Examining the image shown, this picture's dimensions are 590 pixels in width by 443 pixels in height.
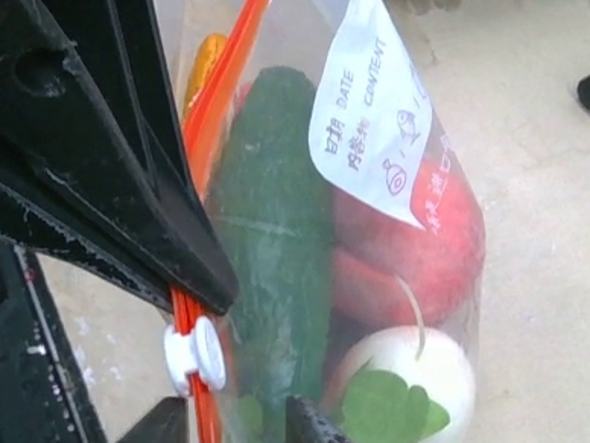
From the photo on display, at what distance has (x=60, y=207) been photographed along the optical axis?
0.374 feet

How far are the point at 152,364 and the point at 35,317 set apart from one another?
0.081m

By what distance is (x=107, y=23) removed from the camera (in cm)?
12.6

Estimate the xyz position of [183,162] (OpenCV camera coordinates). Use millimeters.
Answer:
(-26, -14, 152)

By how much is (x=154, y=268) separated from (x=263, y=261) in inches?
2.19

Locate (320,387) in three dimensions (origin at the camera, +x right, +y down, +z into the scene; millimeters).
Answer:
(7, 50, 199)

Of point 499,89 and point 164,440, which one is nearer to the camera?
point 164,440

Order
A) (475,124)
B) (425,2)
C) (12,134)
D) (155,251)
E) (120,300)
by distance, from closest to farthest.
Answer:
(12,134), (155,251), (120,300), (475,124), (425,2)

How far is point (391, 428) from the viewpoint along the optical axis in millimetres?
213

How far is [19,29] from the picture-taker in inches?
3.32

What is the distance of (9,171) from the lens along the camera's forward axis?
0.104 m

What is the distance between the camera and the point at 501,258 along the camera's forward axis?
391mm

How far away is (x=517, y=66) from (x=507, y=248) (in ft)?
0.437

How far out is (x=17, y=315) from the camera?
0.390m

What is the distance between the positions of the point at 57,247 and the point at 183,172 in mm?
41

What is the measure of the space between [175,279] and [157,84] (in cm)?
4.5

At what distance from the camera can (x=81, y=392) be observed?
1.214 ft

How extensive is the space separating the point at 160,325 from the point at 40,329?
0.243 ft

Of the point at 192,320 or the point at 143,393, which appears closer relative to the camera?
the point at 192,320

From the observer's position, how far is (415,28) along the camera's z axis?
470mm

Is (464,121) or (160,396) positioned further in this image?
(464,121)

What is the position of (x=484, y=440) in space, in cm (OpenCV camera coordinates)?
(9.8, 11.4, 34.7)

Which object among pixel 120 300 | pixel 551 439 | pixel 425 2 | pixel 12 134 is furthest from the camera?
pixel 425 2
